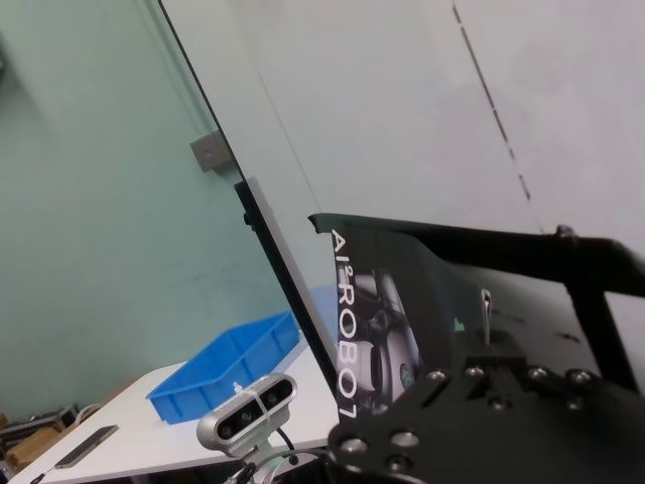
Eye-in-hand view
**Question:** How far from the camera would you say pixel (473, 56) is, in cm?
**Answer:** around 17.6 centimetres

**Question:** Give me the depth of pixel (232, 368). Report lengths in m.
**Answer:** around 1.359 metres

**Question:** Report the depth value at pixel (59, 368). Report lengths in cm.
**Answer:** around 218.0 centimetres

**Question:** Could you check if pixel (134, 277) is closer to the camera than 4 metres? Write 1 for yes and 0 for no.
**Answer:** 1

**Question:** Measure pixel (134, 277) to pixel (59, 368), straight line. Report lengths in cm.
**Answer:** around 57.3 centimetres

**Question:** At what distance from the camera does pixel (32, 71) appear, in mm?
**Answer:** around 1742 millimetres

